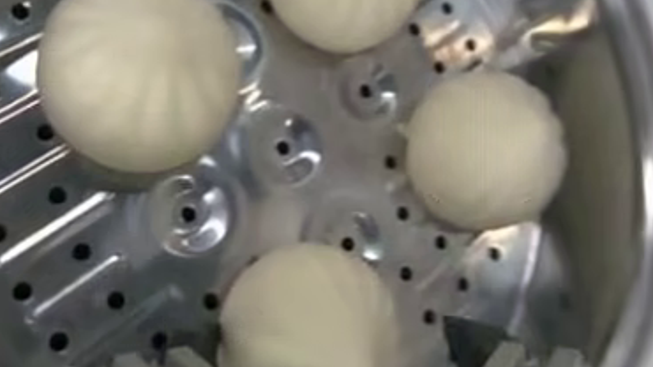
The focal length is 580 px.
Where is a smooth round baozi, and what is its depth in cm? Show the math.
Position in the image: (138, 59)
Edges: (49, 17), (224, 126)
Apparent size = √((224 - 49)² + (126 - 17)²) = 206 px
Actual size ≈ 7.2 cm
Distance from the camera = focal length × actual size / apparent size = 580 × 7.2 / 206 = 20.3 cm
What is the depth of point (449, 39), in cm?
28.8
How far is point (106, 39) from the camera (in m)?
0.197
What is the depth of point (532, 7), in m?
0.278
